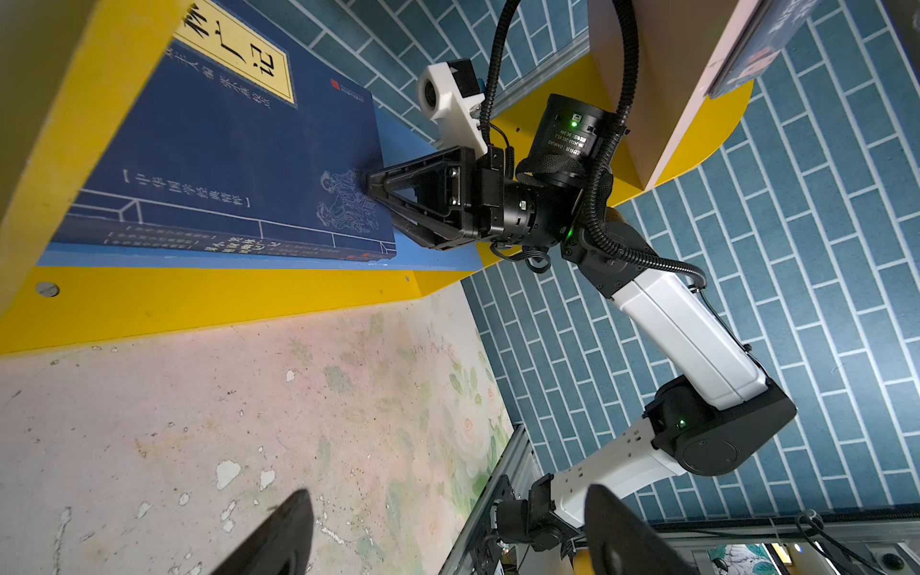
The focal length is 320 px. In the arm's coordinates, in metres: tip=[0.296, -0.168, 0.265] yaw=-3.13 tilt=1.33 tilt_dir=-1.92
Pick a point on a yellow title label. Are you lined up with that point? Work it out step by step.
Yellow title label: pixel (209, 30)
Going straight down, the gripper lands at: (112, 554)
Gap right in the image ~ -0.116 m (as if seen from straight overhead; perspective puts the point's pixel right of the landing spot)
Gap up in the image ~ 0.185 m
Image right, in the arm's axes = (cos(yaw), sin(yaw)) = (cos(-3.13), sin(-3.13)) = (-1.000, -0.012)
Image up, in the arm's axes = (-sin(yaw), cos(yaw)) = (0.012, -1.000)
Move = gap right * image right + gap up * image up = -0.116 * (-1.000, -0.012) + 0.185 * (0.012, -1.000) = (0.118, -0.184) m
New position = tip + move = (0.296, -0.168) + (0.118, -0.184) = (0.414, -0.352) m
Length of the move = sqrt(0.118**2 + (-0.184)**2) = 0.219 m
Lined up (within 0.02 m)? 0.219 >= 0.02, so no
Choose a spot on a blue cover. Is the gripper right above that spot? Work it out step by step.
Blue cover: pixel (228, 170)
Going straight down, the gripper lands at: (112, 554)
Gap right in the image ~ -0.077 m (as if seen from straight overhead; perspective puts the point's pixel right of the landing spot)
Gap up in the image ~ 0.134 m
Image right, in the arm's axes = (cos(yaw), sin(yaw)) = (cos(-3.13), sin(-3.13)) = (-1.000, -0.012)
Image up, in the arm's axes = (-sin(yaw), cos(yaw)) = (0.012, -1.000)
Move = gap right * image right + gap up * image up = -0.077 * (-1.000, -0.012) + 0.134 * (0.012, -1.000) = (0.079, -0.133) m
New position = tip + move = (0.296, -0.168) + (0.079, -0.133) = (0.375, -0.301) m
Length of the move = sqrt(0.079**2 + (-0.133)**2) = 0.155 m
Lined up (within 0.02 m)? 0.155 >= 0.02, so no
